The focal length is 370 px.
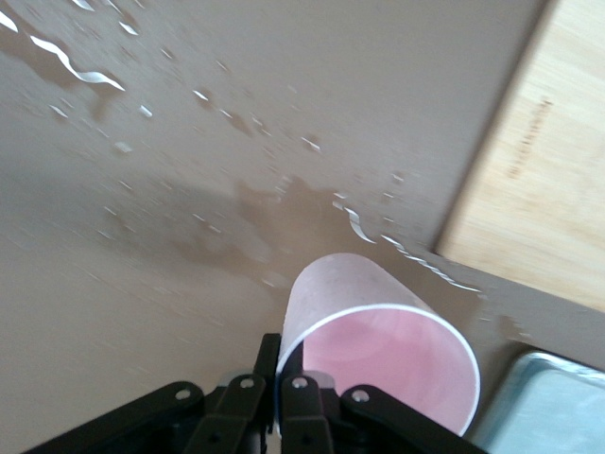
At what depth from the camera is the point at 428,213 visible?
327 millimetres

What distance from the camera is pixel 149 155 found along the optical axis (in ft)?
0.946

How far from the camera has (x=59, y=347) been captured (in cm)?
31.8

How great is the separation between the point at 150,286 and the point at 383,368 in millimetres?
214

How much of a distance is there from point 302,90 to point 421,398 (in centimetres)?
23.1

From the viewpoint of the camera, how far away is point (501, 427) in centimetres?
35.5

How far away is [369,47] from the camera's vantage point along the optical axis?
0.287m

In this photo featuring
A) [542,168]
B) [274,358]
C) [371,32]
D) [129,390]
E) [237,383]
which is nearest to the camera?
[237,383]

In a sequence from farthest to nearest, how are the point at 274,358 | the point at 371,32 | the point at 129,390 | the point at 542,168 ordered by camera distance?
the point at 129,390, the point at 542,168, the point at 371,32, the point at 274,358

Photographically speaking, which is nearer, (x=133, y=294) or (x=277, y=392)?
(x=277, y=392)

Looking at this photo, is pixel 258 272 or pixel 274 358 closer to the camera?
pixel 274 358

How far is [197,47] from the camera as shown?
0.897ft

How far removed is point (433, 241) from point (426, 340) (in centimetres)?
16.9

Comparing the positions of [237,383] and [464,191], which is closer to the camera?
[237,383]

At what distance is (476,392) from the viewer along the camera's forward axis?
0.143 m

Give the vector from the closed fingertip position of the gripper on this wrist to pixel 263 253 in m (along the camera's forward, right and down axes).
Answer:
(0.155, -0.026, -0.042)

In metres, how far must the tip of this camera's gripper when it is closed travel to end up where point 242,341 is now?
0.184

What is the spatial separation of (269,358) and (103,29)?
0.267 metres

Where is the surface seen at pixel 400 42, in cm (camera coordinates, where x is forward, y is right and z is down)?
(28.8, 7.5, -15.0)

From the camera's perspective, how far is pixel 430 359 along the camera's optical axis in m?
0.174

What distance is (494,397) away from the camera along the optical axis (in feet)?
1.217

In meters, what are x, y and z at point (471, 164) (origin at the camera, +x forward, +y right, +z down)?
(0.318, 0.144, -0.058)

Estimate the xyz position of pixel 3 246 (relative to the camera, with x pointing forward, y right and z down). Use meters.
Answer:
(0.292, -0.243, 0.012)

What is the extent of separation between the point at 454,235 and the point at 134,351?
304mm

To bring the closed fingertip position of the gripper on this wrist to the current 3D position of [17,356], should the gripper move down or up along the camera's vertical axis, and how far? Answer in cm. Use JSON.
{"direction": "down", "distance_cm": 4.6}

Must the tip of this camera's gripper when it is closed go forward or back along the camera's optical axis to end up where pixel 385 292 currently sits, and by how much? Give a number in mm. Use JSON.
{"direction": "back", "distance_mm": 23}

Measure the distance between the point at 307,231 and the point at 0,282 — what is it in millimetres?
257
